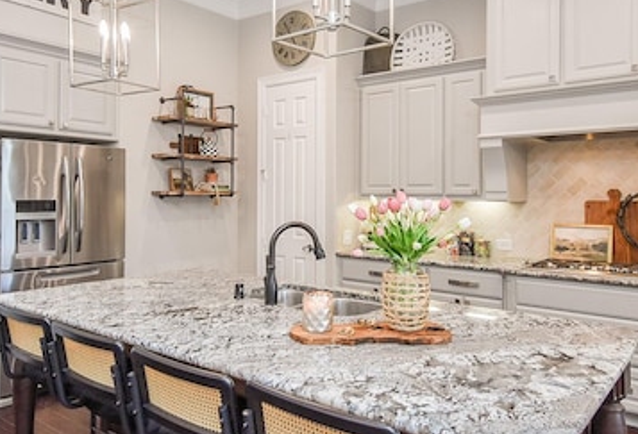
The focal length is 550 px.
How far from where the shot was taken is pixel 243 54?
501 centimetres

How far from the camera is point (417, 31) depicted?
14.6 ft

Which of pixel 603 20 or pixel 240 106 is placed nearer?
pixel 603 20

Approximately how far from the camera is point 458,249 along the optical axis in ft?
13.9

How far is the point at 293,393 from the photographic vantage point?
133 centimetres

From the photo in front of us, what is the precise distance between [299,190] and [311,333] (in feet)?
9.49

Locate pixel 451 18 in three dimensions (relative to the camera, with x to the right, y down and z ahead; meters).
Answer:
(1.05, -1.58, 4.31)

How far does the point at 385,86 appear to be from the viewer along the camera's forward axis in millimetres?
4390

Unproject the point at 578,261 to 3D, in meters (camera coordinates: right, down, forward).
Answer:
(1.71, 0.29, 3.58)

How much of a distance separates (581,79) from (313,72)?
2.04 metres

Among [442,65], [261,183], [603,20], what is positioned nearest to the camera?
[603,20]

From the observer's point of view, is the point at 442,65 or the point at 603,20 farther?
the point at 442,65

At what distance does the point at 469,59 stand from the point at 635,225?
158 centimetres

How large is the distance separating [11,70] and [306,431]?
3.31 m

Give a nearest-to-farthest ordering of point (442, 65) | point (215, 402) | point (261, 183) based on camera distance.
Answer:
1. point (215, 402)
2. point (442, 65)
3. point (261, 183)

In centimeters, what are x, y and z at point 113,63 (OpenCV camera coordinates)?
(-91, -69, 245)

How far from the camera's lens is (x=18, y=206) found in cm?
350

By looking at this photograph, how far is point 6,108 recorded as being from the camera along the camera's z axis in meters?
3.50

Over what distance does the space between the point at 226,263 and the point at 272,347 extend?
3465 millimetres

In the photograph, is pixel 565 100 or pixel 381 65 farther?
pixel 381 65

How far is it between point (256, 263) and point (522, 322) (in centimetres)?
328

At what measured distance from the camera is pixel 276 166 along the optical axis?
4.76 metres

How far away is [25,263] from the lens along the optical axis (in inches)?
139
